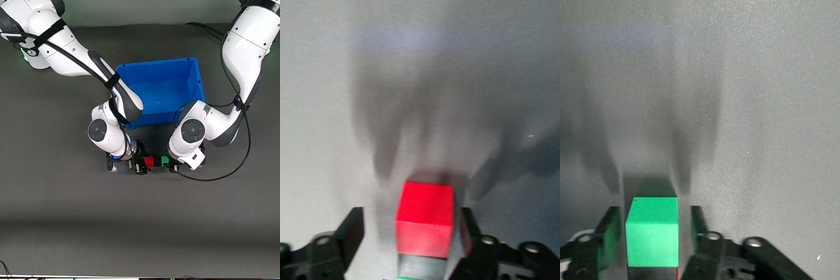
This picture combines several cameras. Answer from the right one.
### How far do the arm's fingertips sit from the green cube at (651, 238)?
1.1 in

